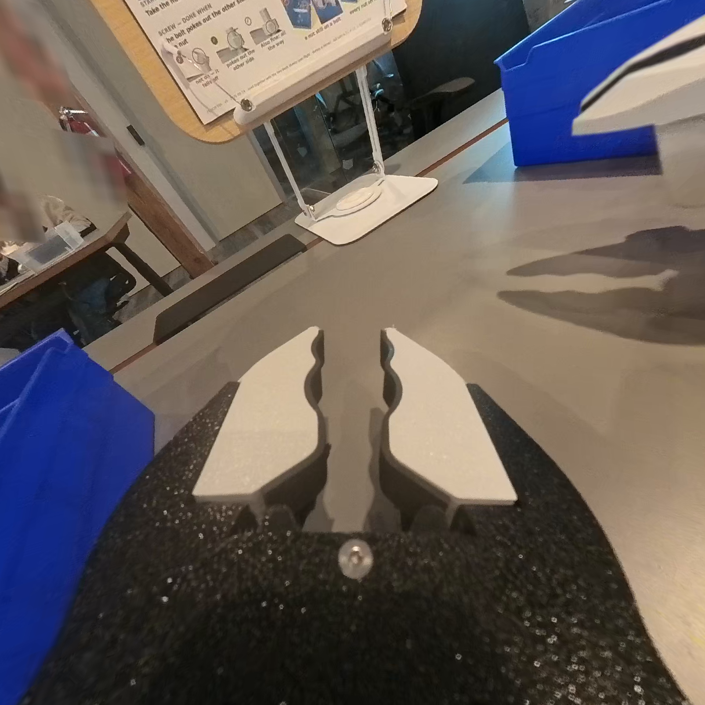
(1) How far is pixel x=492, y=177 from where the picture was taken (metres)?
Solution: 0.353 m
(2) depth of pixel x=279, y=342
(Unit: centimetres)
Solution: 29.3 cm
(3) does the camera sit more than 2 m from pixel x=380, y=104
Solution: yes
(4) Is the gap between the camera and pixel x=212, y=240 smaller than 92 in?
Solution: no
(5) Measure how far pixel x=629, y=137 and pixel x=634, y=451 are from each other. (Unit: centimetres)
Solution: 29.6 cm
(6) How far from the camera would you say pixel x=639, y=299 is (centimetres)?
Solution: 17.4 cm
